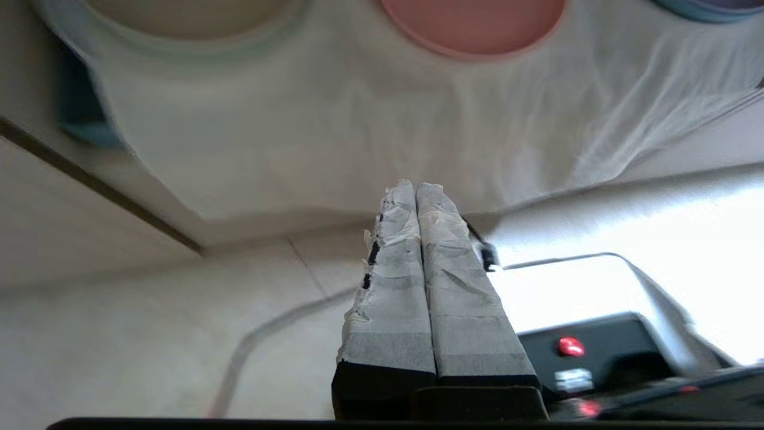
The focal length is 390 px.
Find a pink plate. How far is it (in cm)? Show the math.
Pixel: (473, 30)
Endpoints: (401, 30), (552, 30)
Apparent size = 552 - 401 = 151 px
True size ≈ 15.5 cm
Distance = focal length · true size / apparent size = 390 · 15.5 / 151 = 40.0 cm
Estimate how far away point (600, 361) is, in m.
0.549
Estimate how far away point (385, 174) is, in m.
0.465
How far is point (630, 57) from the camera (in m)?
0.425
